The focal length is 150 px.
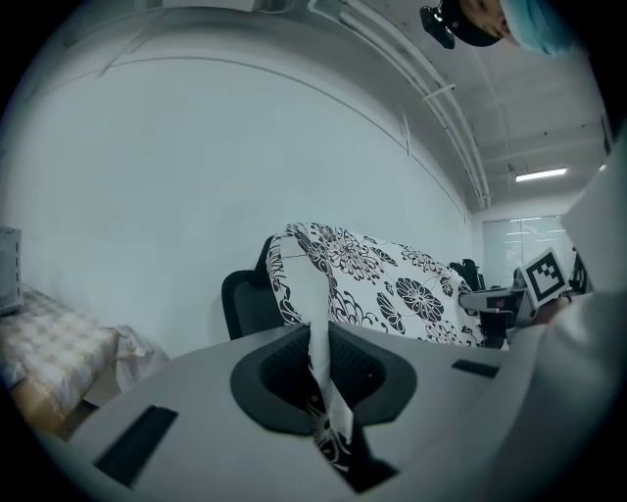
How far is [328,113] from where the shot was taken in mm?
354

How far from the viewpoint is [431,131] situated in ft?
2.088
